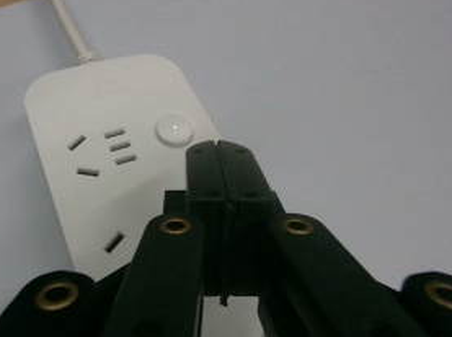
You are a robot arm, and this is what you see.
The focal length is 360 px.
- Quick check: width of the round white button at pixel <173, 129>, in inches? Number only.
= 0.5
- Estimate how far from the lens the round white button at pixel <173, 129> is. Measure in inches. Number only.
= 5.4
